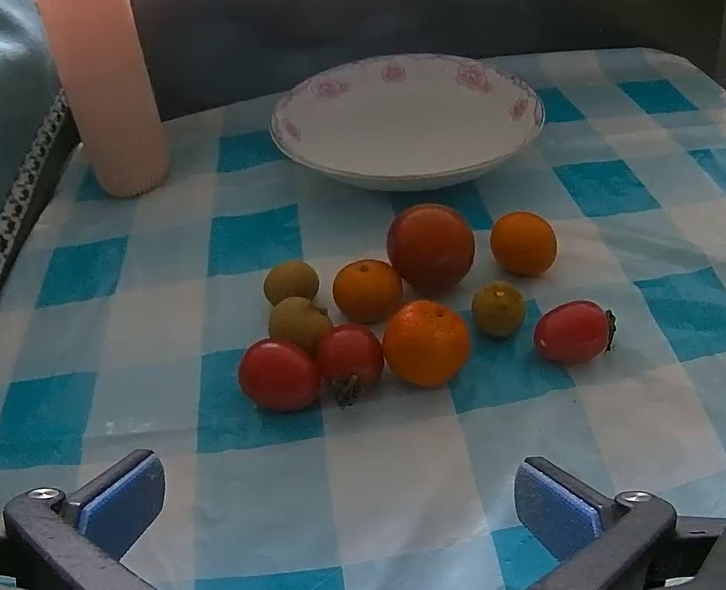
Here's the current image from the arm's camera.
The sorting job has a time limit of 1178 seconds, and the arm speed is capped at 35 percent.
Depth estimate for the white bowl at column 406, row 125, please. ~14.9 inches.
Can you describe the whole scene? A group of small round fruits in red, orange and yellow-green sits on a table with a blue and white checked cover. Behind them are a white dish with pink flowers and a tall peach-coloured cylinder. Two gripper fingers with blue pads reach in from the bottom corners.
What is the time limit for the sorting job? The time limit is 1178 seconds.
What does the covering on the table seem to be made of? It seems to be made of thin, slightly shiny plastic or a coated cloth.
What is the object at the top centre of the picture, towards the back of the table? It is a shallow white bowl with a pink floral pattern around its rim.
